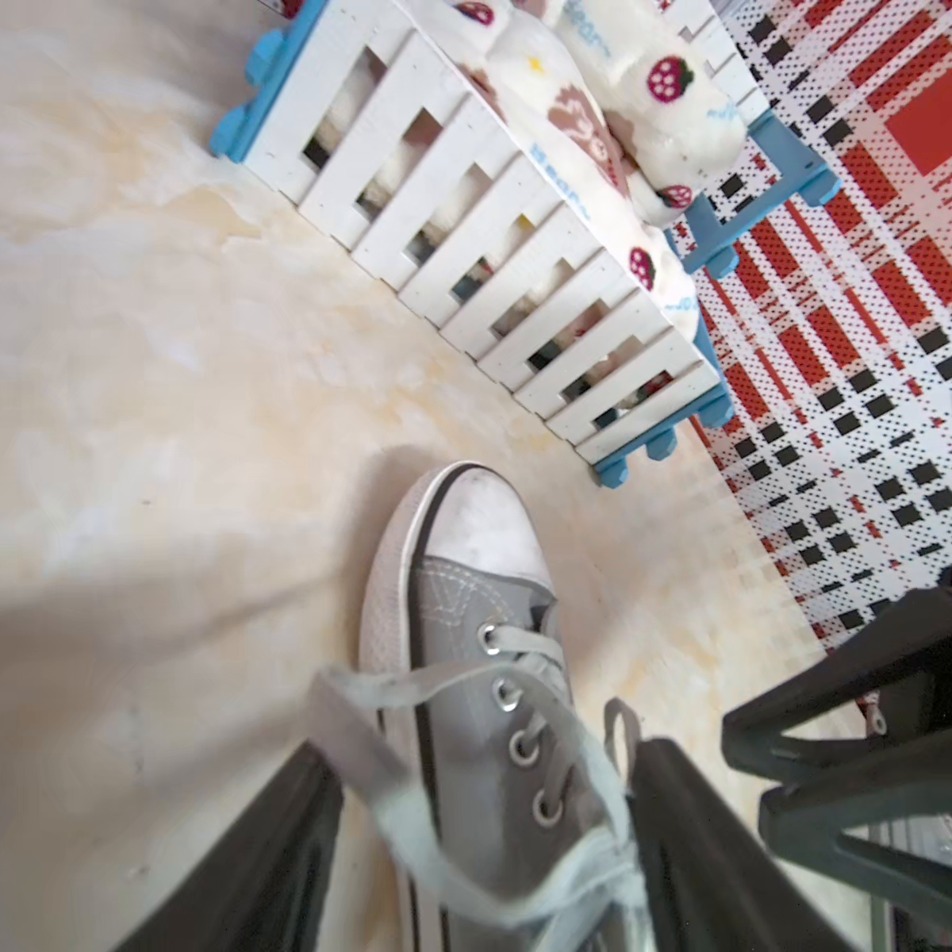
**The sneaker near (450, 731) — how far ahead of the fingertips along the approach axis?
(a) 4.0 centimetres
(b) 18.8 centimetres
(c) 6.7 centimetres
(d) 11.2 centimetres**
(a)

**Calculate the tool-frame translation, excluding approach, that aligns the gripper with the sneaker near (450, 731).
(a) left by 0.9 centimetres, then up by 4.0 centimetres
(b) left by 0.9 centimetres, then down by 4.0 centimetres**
(b)

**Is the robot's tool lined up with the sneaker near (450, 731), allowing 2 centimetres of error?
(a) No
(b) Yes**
(a)

